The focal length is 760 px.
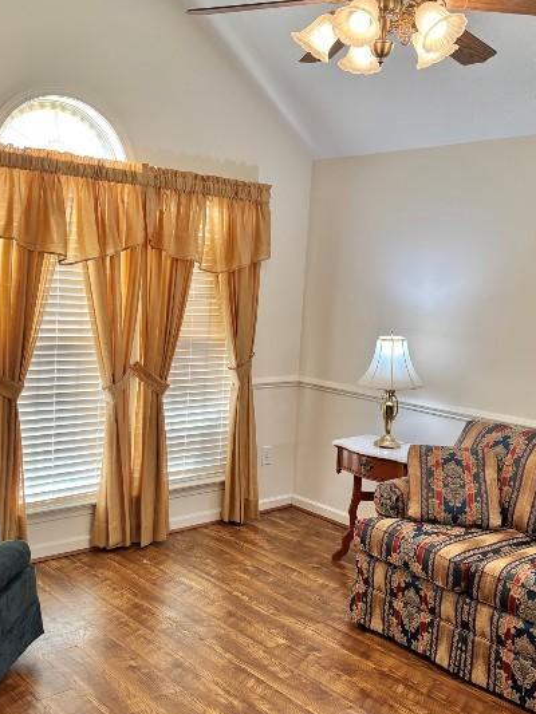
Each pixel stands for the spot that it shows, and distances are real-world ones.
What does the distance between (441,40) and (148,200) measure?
2.44 metres

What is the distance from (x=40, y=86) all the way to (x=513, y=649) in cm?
354

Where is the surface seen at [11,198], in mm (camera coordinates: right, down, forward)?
(-1313, -809, 3831)

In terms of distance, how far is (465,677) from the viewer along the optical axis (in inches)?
128

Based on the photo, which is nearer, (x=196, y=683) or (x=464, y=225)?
(x=196, y=683)

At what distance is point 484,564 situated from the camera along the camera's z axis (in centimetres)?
320

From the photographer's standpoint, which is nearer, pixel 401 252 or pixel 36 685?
pixel 36 685

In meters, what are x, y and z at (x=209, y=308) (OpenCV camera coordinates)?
(-0.38, -0.32, 4.95)

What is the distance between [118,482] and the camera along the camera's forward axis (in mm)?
4458

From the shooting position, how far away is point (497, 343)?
432 cm

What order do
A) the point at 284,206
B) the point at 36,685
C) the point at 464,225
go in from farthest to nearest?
the point at 284,206 → the point at 464,225 → the point at 36,685

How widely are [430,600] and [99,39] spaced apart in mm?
3418

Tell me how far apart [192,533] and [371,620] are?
1.61 meters

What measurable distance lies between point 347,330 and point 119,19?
2429 mm

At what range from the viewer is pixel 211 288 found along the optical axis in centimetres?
493

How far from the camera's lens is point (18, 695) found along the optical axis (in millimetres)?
3000

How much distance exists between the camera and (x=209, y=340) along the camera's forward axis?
4982 millimetres

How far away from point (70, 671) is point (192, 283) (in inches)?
96.6

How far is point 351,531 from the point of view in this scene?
4.39 m

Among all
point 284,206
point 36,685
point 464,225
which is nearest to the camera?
point 36,685

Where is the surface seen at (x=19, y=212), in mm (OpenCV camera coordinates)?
(-1285, -748, 3872)

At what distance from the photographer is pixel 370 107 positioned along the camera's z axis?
15.1 feet

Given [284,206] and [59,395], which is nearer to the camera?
[59,395]
